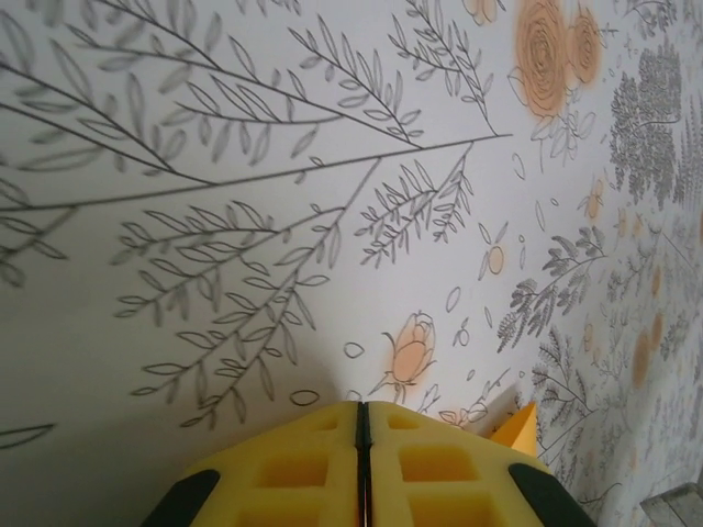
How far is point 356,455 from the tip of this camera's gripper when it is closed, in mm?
26

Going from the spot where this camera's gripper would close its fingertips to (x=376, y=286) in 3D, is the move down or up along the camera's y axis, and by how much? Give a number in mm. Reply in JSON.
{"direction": "up", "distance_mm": 29}

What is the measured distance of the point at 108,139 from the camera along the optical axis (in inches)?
2.41

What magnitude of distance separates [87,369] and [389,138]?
76 millimetres

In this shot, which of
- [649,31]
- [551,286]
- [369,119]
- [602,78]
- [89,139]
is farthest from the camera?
[649,31]

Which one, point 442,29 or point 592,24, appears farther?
point 592,24

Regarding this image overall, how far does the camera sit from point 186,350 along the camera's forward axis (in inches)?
2.81

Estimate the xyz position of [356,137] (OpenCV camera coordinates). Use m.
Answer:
(0.000, -0.028, 0.094)

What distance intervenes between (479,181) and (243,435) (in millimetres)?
95

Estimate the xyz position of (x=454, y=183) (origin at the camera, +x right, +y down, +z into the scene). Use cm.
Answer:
(2.8, -2.3, 12.0)

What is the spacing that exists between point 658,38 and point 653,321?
17.9 centimetres

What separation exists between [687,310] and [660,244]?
12.9cm

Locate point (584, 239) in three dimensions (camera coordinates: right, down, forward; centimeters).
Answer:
(10.4, -1.1, 19.2)

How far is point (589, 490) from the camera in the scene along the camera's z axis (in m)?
0.223

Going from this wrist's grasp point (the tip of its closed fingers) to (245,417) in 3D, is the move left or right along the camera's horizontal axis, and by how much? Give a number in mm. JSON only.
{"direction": "left", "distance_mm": 22}

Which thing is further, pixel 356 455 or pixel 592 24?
pixel 592 24

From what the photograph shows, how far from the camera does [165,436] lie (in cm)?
7.0

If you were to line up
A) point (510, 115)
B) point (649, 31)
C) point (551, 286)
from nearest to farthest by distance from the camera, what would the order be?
point (510, 115) < point (551, 286) < point (649, 31)

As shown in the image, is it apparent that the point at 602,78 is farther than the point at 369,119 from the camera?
Yes

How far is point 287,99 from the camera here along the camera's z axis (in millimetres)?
81

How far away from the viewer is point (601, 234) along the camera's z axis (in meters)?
0.207

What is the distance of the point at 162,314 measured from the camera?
0.068m

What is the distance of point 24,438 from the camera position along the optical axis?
57 mm

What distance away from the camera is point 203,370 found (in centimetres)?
7.4

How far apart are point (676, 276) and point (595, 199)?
19.9 centimetres

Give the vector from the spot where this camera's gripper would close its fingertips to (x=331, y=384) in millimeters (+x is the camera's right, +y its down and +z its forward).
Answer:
(-7, -8, 0)

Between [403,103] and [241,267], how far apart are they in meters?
0.057
